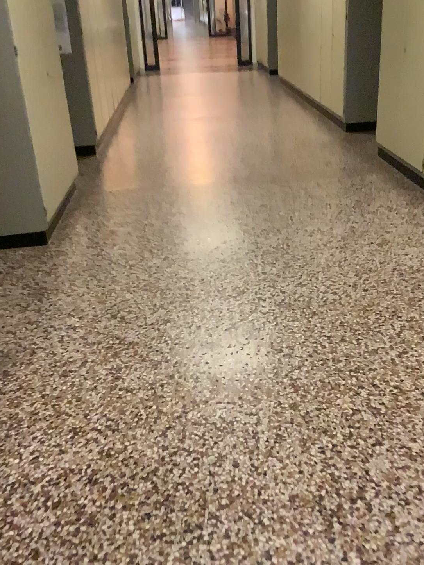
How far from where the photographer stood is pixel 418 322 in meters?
2.77

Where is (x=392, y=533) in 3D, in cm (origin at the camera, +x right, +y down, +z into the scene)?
(50, 69, 170)

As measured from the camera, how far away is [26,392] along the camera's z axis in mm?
2458

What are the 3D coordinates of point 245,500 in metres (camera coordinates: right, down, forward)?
(0.10, 0.65, 1.85)

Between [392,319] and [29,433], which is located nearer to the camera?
[29,433]

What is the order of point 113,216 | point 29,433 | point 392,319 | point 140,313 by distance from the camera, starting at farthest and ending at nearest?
1. point 113,216
2. point 140,313
3. point 392,319
4. point 29,433

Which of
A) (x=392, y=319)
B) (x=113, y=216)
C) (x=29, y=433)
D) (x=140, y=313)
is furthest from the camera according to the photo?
(x=113, y=216)

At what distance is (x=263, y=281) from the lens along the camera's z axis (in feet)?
10.8

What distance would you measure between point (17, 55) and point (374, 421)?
2.82 meters

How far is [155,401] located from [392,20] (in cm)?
394

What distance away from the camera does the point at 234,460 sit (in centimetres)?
203

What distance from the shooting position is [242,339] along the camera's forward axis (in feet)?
9.00

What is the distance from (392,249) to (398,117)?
5.70ft

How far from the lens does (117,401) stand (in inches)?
93.6

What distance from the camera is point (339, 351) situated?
8.52 feet

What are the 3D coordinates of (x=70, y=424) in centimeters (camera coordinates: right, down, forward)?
(-51, 51, 226)

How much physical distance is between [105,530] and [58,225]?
2889mm

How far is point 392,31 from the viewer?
491 centimetres

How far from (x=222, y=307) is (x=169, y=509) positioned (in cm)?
133

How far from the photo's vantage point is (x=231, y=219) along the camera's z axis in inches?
168

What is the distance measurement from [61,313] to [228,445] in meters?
1.31
